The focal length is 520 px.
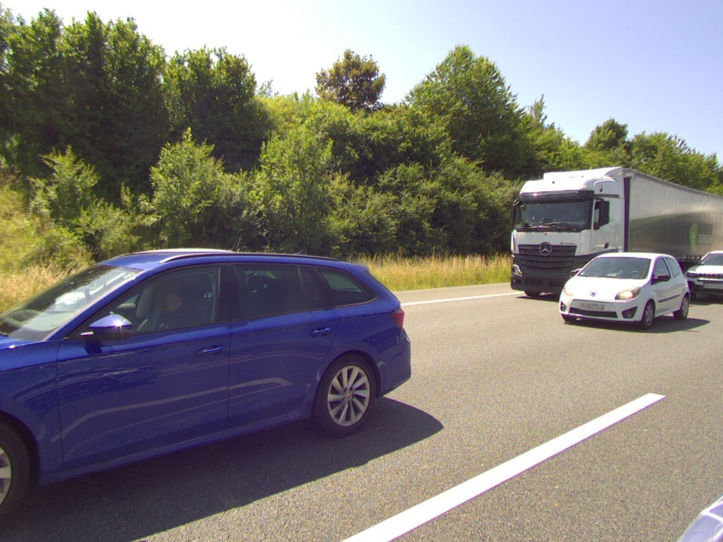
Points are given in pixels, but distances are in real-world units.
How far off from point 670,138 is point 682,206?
172 ft

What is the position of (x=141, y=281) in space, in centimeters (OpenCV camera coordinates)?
(-141, 7, 324)

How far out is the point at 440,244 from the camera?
26.7m

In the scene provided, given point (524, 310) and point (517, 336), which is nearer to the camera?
point (517, 336)

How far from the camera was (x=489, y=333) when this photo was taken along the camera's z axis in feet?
31.7

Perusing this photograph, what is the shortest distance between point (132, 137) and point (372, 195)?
1154 cm

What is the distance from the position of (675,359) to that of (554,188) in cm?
946

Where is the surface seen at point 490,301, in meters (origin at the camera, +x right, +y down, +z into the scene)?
(3.57, 0.82, 15.35)

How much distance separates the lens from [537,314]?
12603 mm

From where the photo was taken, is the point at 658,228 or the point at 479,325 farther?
the point at 658,228

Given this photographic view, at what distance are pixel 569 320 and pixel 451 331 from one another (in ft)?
10.3

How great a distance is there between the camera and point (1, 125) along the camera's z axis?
20.4 m

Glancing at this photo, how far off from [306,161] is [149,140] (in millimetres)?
7702

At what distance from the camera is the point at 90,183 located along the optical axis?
1733 cm

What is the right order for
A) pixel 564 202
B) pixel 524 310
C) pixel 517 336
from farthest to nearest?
pixel 564 202, pixel 524 310, pixel 517 336

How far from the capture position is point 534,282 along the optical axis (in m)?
17.0

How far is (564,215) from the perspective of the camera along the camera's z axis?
18357 millimetres

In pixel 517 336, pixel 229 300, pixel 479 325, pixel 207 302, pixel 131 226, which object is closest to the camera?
pixel 229 300

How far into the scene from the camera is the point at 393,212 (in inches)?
1045

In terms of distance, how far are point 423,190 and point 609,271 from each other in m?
15.9

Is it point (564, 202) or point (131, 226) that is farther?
point (564, 202)

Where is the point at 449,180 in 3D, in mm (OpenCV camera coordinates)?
(4775, -4841, 29711)

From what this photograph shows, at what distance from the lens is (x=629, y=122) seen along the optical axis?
2357 inches
